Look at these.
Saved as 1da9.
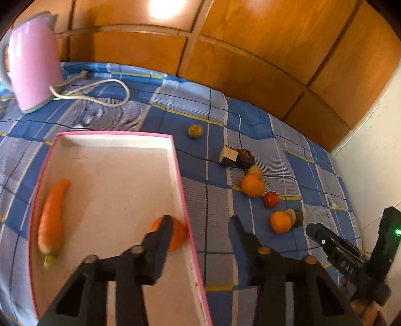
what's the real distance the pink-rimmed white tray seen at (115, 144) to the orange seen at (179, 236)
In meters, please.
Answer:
0.165 metres
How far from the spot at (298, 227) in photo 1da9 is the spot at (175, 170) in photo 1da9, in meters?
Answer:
0.236 metres
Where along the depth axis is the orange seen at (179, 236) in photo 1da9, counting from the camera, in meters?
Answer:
0.150 metres
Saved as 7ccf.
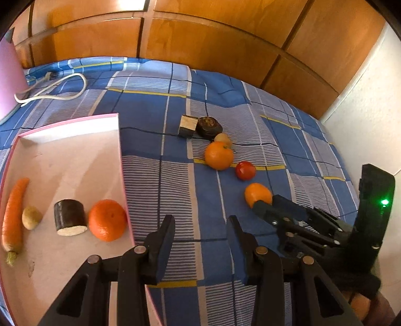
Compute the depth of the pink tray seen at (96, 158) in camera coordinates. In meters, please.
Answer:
0.176 metres
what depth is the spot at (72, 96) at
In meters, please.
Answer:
0.225 metres
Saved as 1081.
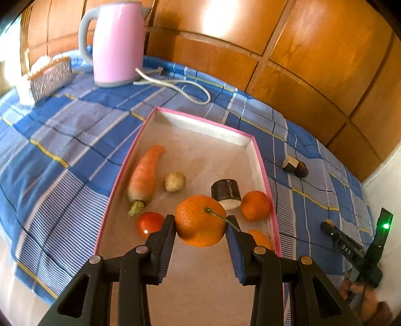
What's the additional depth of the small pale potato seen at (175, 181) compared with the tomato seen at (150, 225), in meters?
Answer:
0.043 metres
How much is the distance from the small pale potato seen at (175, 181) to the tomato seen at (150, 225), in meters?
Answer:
0.059 metres
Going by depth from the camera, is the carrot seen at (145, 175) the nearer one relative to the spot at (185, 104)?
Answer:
yep
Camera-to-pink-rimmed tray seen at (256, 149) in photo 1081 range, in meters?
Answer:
0.265 metres
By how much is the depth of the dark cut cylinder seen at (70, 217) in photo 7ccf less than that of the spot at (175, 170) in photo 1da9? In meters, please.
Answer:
0.104 metres
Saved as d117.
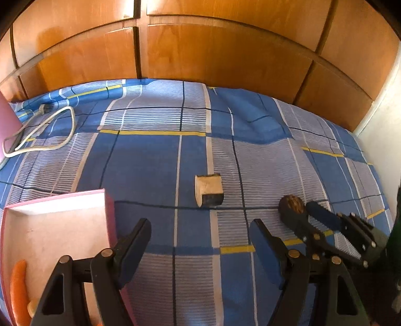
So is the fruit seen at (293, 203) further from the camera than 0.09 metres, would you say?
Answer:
yep
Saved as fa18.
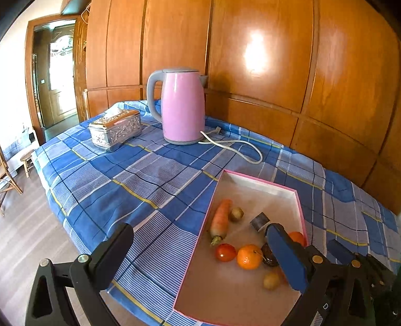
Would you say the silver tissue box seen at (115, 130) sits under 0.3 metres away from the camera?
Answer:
nope
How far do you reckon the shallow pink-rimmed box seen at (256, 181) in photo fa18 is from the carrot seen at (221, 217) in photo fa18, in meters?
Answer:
0.145 metres
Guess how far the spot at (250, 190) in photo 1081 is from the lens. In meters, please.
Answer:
0.233 metres
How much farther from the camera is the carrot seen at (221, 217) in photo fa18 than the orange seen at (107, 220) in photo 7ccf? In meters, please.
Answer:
0.133 metres
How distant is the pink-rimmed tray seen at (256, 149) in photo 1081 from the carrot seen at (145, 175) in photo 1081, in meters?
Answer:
0.189 metres
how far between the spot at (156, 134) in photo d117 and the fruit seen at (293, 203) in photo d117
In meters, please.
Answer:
0.201 metres
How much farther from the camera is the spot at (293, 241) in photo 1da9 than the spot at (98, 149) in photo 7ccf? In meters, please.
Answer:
0.041 metres
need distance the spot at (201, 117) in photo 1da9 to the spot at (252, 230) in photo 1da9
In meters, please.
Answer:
0.251 metres
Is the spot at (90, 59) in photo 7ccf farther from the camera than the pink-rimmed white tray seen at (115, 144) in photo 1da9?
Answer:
yep
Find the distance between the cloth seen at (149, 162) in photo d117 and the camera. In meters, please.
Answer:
0.193 metres
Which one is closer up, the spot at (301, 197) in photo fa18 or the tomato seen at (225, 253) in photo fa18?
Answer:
the tomato seen at (225, 253) in photo fa18
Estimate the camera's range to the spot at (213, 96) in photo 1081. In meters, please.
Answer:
0.406 metres
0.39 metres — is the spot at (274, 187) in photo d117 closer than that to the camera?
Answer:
yep
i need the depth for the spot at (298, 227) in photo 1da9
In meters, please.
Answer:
0.234 metres
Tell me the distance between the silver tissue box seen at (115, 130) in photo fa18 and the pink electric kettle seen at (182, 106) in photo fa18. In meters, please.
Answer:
0.227 metres
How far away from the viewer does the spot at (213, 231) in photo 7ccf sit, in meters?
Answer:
0.169 metres
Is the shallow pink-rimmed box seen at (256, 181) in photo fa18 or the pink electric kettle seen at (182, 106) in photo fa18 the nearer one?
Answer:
the shallow pink-rimmed box
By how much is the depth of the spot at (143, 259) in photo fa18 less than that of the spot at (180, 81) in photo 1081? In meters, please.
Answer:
0.233 metres
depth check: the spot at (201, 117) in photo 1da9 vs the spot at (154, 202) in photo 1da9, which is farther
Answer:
the spot at (201, 117) in photo 1da9
